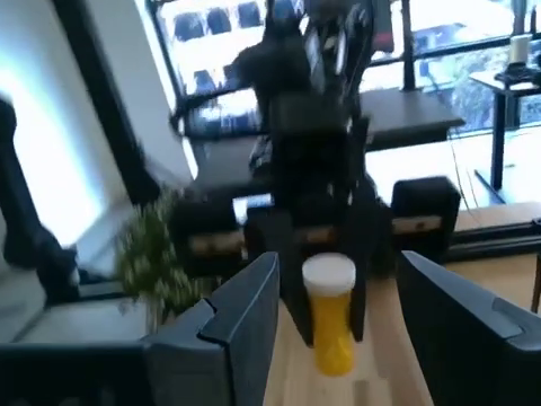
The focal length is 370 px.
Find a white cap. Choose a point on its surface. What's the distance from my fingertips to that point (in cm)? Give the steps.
Where the fingertips would meet: pixel (344, 265), depth ≈ 10.9 cm
White cap: pixel (328, 268), depth ≈ 18.6 cm
Ahead = object depth - fingertip depth = 18.6 - 10.9 = 7.7 cm
Right of the fingertips ≈ -0.1 cm
Down from the fingertips ≈ 1.5 cm
Total distance = √(ahead² + right² + down²) = √(7.7² + (-0.1)² + 1.5²) = 7.8 cm
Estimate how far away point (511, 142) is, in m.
3.38
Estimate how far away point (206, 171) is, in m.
1.19
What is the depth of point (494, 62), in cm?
333.0
